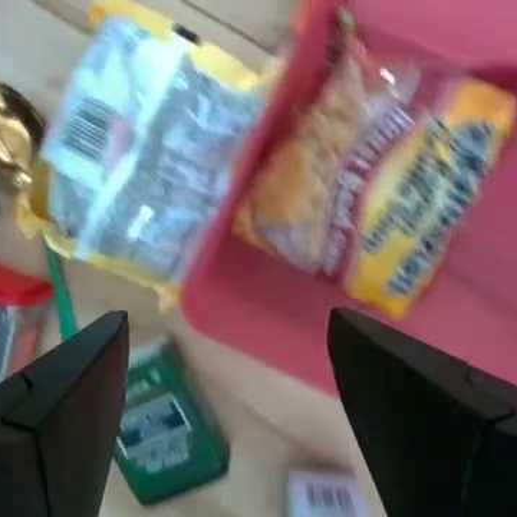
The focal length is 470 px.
How far should you strafe to line up with the noodle packet seen at (391,194)?
A. right: 77 mm
B. left: 77 mm
-> A
